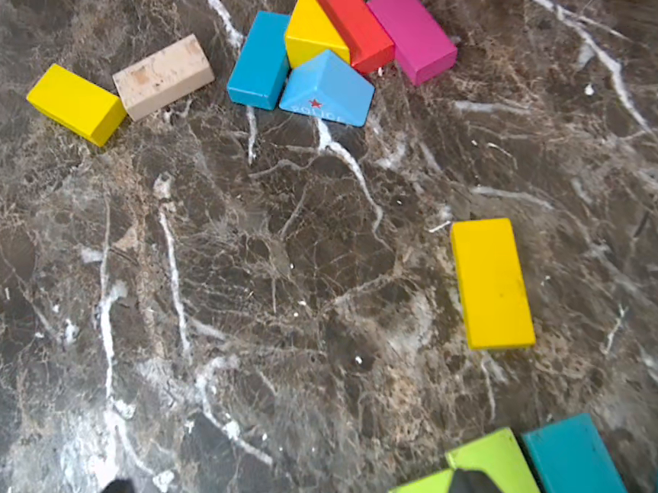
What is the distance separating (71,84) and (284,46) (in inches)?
5.58

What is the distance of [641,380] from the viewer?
0.828ft

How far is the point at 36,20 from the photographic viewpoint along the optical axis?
0.361 meters

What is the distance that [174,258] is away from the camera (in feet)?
0.951

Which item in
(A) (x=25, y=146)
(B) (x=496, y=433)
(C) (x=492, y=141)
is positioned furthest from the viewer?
(A) (x=25, y=146)

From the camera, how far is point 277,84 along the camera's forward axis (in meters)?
0.309

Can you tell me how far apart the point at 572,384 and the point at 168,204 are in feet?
0.759

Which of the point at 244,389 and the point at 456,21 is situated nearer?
the point at 244,389

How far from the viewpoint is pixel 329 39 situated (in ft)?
0.969

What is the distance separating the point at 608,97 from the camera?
0.988 feet

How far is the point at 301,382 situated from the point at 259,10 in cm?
23.4

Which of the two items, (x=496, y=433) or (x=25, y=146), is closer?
(x=496, y=433)

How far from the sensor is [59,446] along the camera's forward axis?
26.2cm

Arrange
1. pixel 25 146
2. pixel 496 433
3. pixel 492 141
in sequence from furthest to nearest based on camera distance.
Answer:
pixel 25 146 → pixel 492 141 → pixel 496 433

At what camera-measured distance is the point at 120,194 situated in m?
0.306

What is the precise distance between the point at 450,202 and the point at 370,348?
87 mm

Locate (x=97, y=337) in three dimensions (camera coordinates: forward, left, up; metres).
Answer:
(0.279, 0.129, -0.046)

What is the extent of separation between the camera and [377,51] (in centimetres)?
30.6

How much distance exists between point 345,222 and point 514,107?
119 mm

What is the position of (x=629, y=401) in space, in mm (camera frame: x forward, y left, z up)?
(250, -136, -65)

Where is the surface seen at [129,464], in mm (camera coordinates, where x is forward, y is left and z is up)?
(257, 100, -100)

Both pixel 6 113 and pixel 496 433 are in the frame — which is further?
pixel 6 113

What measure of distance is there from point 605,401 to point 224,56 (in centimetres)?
28.3
